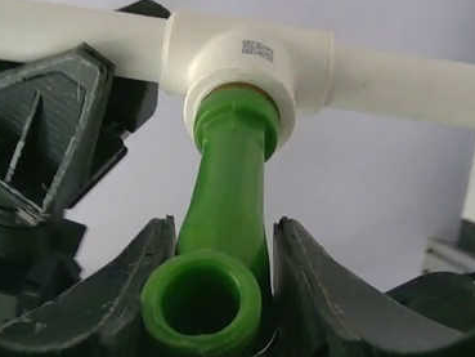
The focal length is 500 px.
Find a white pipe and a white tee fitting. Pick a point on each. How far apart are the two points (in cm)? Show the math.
White pipe: at (384, 84), depth ≈ 19.5 cm
White tee fitting: at (210, 52), depth ≈ 18.1 cm
Gap across the image ≈ 6.8 cm
Depth gap = 19.5 - 18.1 = 1.4 cm
Straight-line distance = sqrt(gap across the image^2 + depth gap^2) = sqrt(6.8^2 + 1.4^2) = 6.9 cm
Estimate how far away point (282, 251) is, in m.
0.111
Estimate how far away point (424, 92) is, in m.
0.196
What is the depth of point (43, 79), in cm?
19.2
